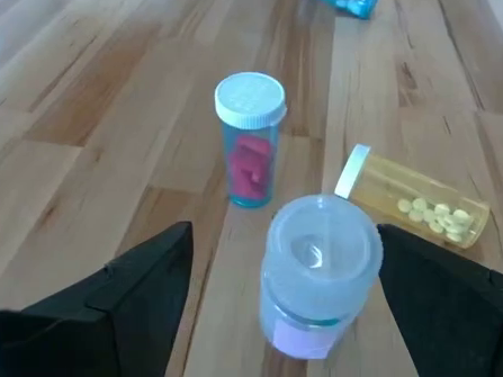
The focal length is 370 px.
**Question:** Is a leftward move in the image the correct choice for getting from the upright pale bottle located at <314, 275> to the yellow bottle located at <415, 197>?
A) yes
B) no
**Answer:** B)

**Question:** Would `dist(the upright pale bottle located at <314, 275>) > dist(the yellow bottle located at <415, 197>)` evaluate to true, with dist measured from the camera?
A) yes
B) no
**Answer:** B)

**Question:** Moving at the same steady speed straight from the camera, which could the gripper reach last, the upright pale bottle located at <314, 275> or the yellow bottle located at <415, 197>?
A) the yellow bottle
B) the upright pale bottle
**Answer:** A)

**Question:** If x runs from the photo's left edge rightward, is the upright pale bottle located at <314, 275>'s x minus the yellow bottle located at <415, 197>'s x positive?
A) yes
B) no
**Answer:** B)

**Question:** If the photo were read like a map with north at the top, which of the yellow bottle located at <415, 197> or the upright pale bottle located at <314, 275> would be further north?
A) the yellow bottle
B) the upright pale bottle
**Answer:** A)

